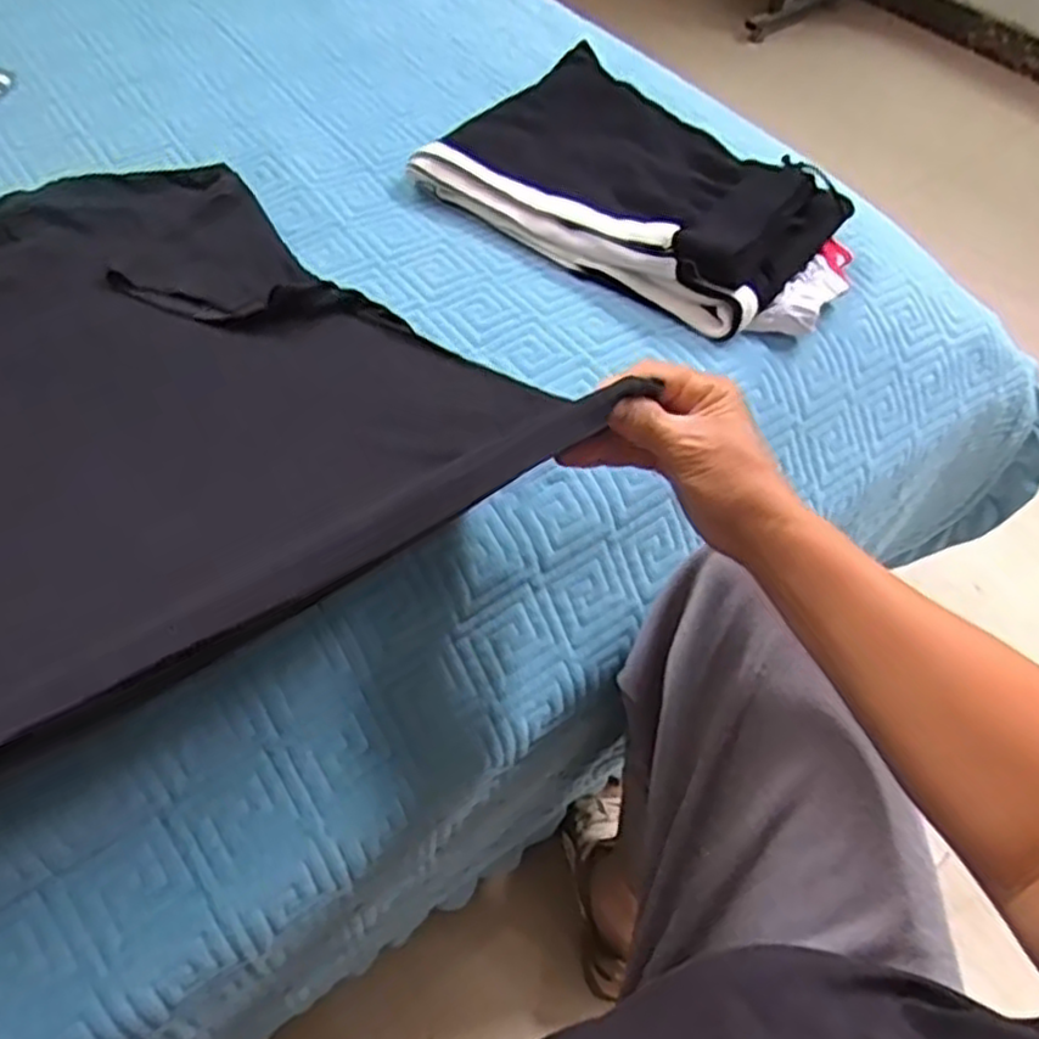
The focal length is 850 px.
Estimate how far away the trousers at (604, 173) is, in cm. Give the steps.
Edges: (481, 112), (831, 302)
Actual size ≈ 36.5 cm
Size in the image = sqrt((831 - 481)^2 + (302 - 112)^2) = 398 px
Distance from the camera = focal length * actual size / size in the image = 850 * 36.5 / 398 = 78.0 cm
